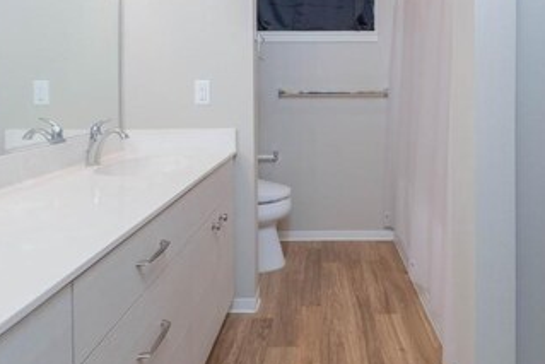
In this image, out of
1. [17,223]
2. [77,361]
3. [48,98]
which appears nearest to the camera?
[77,361]

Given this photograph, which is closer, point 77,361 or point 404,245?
point 77,361

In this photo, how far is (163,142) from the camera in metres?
2.18

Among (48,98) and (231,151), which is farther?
(231,151)

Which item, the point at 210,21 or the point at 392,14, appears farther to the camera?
the point at 392,14

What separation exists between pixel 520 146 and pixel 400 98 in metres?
1.34

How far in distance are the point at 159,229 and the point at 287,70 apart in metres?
2.11

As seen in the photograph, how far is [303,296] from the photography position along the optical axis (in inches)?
93.7

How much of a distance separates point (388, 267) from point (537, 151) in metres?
1.60

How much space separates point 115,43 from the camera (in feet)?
6.86

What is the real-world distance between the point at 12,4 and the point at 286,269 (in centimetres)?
190

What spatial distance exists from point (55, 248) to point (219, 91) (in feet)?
4.49

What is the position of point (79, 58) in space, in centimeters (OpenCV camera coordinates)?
(-75, -51, 186)

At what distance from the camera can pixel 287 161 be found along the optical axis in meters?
3.14

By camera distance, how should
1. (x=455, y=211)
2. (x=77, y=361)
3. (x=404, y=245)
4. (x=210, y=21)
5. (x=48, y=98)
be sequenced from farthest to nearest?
(x=404, y=245), (x=210, y=21), (x=48, y=98), (x=455, y=211), (x=77, y=361)

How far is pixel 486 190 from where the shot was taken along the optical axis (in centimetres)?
118

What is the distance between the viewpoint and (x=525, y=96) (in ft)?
3.85

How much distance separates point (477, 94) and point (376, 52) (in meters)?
1.92

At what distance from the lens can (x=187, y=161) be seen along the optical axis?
6.03 ft

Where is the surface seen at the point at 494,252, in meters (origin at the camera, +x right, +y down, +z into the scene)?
(0.63, 0.19, 1.20)

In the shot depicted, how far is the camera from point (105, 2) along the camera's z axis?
2006 millimetres

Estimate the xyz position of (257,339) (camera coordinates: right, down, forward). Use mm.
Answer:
(-41, 648, 2018)

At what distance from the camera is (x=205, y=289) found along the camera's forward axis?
1.64 metres
